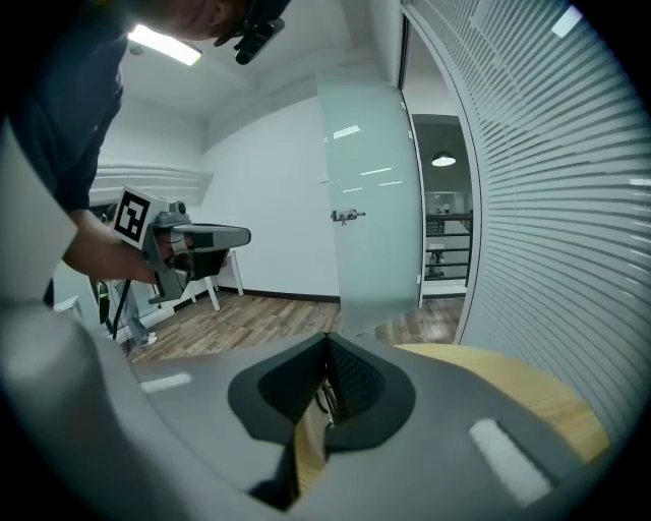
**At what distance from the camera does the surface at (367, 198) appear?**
Looks like 1078 millimetres.

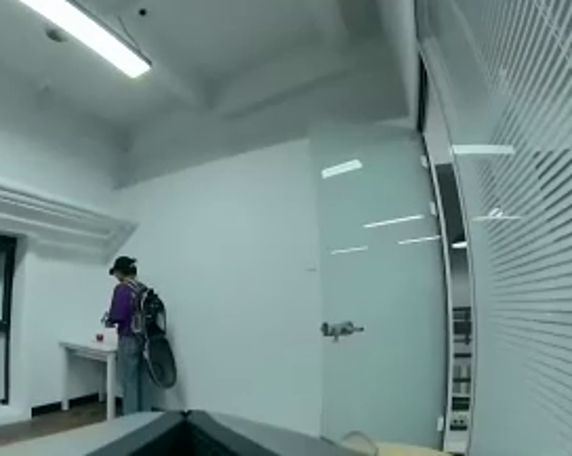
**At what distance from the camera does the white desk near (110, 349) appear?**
Looks like 2299 millimetres.

